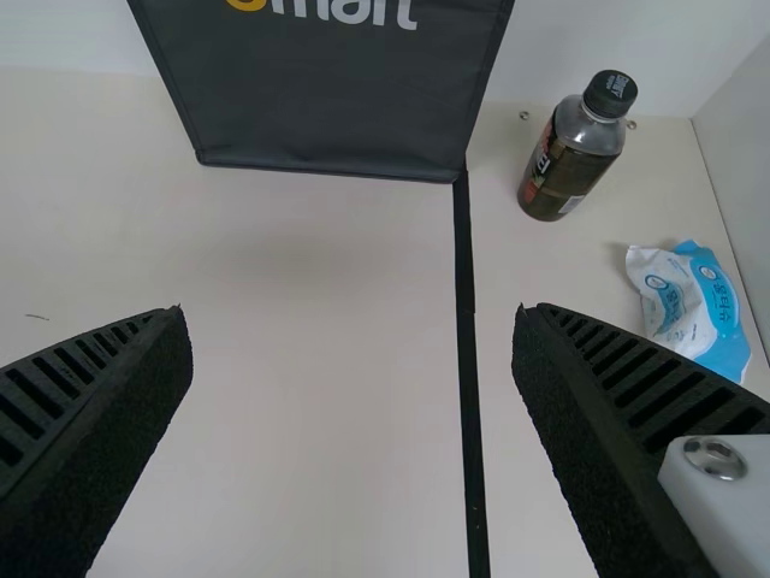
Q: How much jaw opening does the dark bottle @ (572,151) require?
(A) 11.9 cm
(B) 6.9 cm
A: (B)
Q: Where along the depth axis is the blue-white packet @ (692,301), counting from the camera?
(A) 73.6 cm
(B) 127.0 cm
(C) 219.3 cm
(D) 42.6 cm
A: (D)
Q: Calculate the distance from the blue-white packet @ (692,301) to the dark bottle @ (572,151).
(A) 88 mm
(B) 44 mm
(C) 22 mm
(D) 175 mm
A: (D)
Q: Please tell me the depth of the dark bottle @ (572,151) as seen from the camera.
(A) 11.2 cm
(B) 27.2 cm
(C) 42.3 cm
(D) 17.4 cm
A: (C)
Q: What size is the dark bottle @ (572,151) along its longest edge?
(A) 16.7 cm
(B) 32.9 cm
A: (A)
